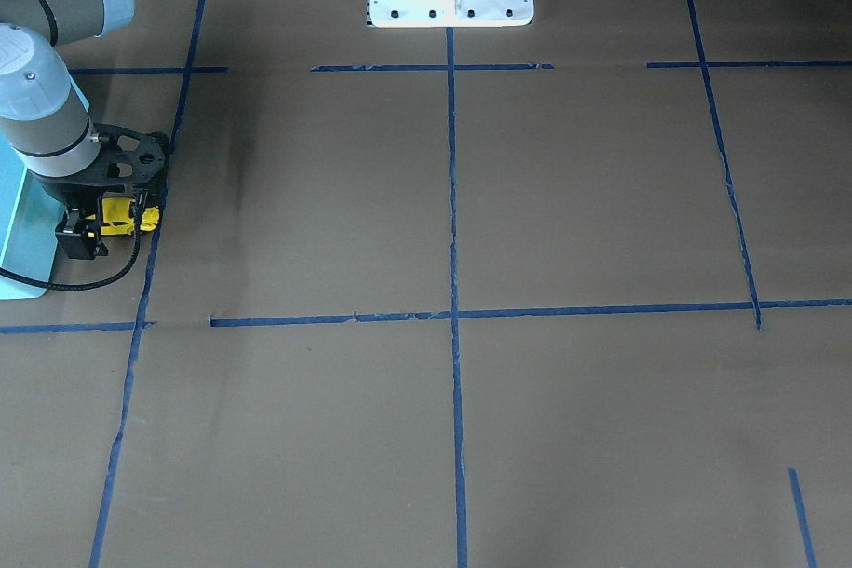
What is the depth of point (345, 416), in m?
0.776
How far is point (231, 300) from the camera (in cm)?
82.9
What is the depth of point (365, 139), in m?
0.936
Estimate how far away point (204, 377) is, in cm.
78.8
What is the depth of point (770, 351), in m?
0.835
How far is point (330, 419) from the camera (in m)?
0.776
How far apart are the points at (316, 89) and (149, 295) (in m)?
0.372
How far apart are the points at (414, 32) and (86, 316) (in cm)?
61.2
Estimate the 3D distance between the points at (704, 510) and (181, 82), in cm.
92.7
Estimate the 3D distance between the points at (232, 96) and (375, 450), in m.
0.563
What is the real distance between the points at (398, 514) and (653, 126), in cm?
64.0
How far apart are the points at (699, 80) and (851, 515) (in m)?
0.635
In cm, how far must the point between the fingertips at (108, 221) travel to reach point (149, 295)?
11.2
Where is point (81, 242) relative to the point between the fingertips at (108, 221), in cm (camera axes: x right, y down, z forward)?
3.2, 2.7, -10.3
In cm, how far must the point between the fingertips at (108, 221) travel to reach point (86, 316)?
12.3
